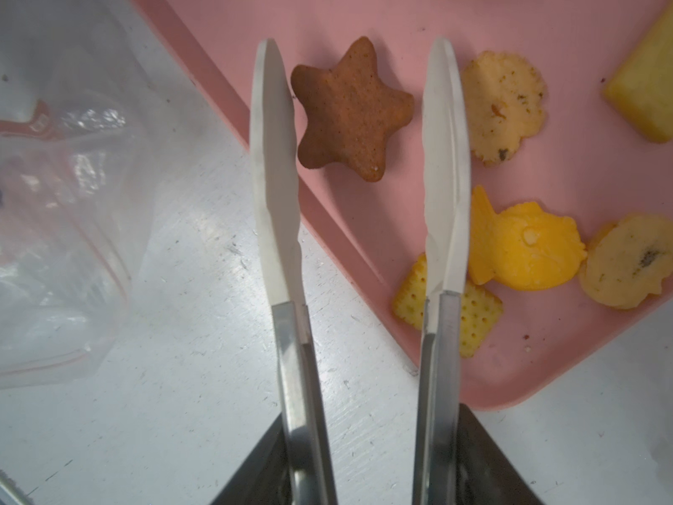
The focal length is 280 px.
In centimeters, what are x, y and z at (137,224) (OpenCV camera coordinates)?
(-10.4, -1.3, 15.4)

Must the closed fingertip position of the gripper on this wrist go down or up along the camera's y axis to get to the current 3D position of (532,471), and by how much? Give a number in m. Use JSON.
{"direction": "down", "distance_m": 0.062}

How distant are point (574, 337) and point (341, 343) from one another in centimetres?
11.9

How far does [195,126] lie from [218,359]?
11.5 cm

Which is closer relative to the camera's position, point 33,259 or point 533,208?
point 533,208

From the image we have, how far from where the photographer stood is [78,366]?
169 mm

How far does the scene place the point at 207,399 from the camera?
6.46 inches

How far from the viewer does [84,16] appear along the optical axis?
0.142 metres

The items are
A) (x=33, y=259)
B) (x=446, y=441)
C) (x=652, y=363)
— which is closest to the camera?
(x=446, y=441)

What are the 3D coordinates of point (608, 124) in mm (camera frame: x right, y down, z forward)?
(125, -55, 125)

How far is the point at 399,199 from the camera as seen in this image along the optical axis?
13.8cm

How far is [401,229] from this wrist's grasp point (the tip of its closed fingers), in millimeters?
83

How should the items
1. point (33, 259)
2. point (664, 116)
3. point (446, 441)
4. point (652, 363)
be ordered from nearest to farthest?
1. point (446, 441)
2. point (664, 116)
3. point (652, 363)
4. point (33, 259)

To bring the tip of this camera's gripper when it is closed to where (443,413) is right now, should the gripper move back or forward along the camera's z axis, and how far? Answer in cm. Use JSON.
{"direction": "back", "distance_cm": 2.2}

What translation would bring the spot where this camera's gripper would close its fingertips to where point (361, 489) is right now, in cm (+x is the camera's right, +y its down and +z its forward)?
(0.5, 7.6, 6.9)

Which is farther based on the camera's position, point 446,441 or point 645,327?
point 645,327

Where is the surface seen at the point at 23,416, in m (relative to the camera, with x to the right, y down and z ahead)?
(-0.186, 0.091, 0.176)

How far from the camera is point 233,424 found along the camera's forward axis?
165 millimetres

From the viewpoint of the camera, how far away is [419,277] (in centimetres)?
13.4

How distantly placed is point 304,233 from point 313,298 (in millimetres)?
33

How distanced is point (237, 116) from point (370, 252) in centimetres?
8.7

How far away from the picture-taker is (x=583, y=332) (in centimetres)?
13.6

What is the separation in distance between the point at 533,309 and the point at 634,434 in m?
0.092

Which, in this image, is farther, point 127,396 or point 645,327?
point 127,396

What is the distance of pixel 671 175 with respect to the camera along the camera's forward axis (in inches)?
4.92

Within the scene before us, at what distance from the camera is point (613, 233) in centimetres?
11.9

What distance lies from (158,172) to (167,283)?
5.4cm
